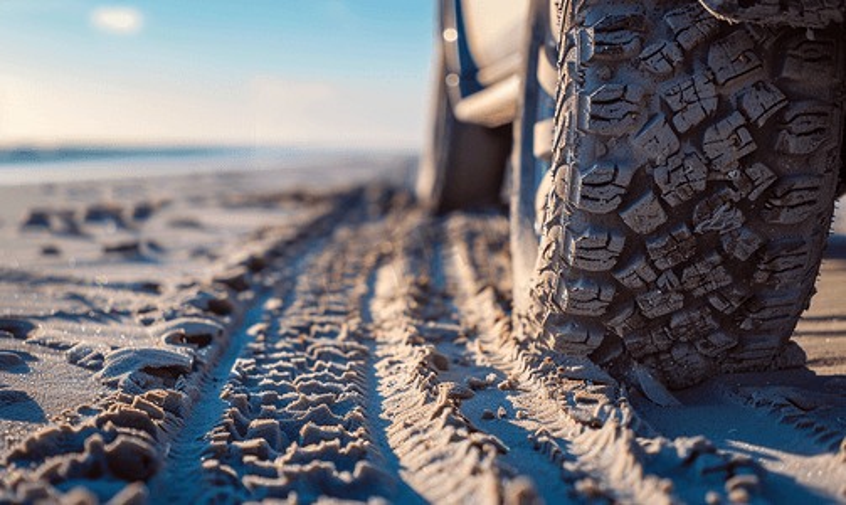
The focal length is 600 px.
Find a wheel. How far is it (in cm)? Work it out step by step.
Location: (460, 157)
Opposite edges: (441, 51), (466, 206)
Size in pixels = √((466 − 441)² + (206 − 51)²) = 157 px
True size ≈ 55.0 cm
Depth = focal length × true size ÷ size in pixels = 600 × 55.0 ÷ 157 = 210.2 cm
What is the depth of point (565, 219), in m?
0.813
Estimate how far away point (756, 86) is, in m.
0.724
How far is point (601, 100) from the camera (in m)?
0.761
